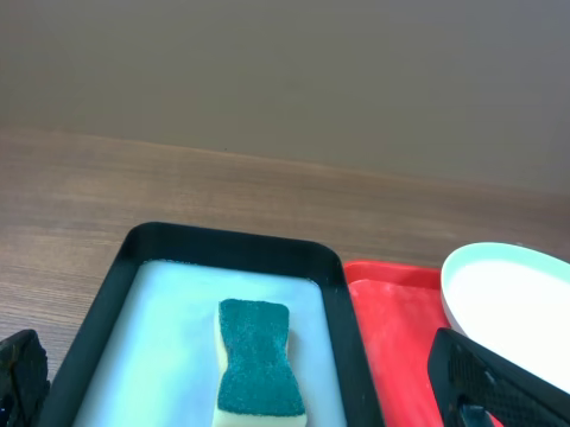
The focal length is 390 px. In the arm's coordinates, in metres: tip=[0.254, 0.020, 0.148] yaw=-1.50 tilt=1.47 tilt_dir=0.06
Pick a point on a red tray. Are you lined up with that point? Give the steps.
Red tray: pixel (394, 290)
Going straight down, the gripper lands: below the image
Offset right in the image ≈ 0.170 m
Offset up in the image ≈ 0.212 m
Image right, in the arm's axes = (cos(yaw), sin(yaw)) = (cos(-1.50), sin(-1.50)) = (0.071, -0.997)
Image up, in the arm's axes = (-sin(yaw), cos(yaw)) = (0.997, 0.071)
Move = offset right × image right + offset up × image up = 0.170 × (0.071, -0.997) + 0.212 × (0.997, 0.071) = (0.223, -0.154) m
New position = tip + move = (0.254, 0.020) + (0.223, -0.154) = (0.477, -0.134) m
Length of the move = √(0.223² + (-0.154)²) = 0.271 m
Lined up (within 0.02 m)? 0.271 ≥ 0.02, so no
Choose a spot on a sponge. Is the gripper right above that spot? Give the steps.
Sponge: pixel (259, 401)
Going straight down, the gripper lands: below the image
Offset right in the image ≈ 0.029 m
Offset up in the image ≈ 0.072 m
Image right, in the arm's axes = (cos(yaw), sin(yaw)) = (cos(-1.50), sin(-1.50)) = (0.071, -0.997)
Image up, in the arm's axes = (-sin(yaw), cos(yaw)) = (0.997, 0.071)
Move = offset right × image right + offset up × image up = 0.029 × (0.071, -0.997) + 0.072 × (0.997, 0.071) = (0.074, -0.024) m
New position = tip + move = (0.254, 0.020) + (0.074, -0.024) = (0.328, -0.004) m
Length of the move = √(0.074² + (-0.024)²) = 0.078 m
Lined up (within 0.02 m)? 0.078 ≥ 0.02, so no
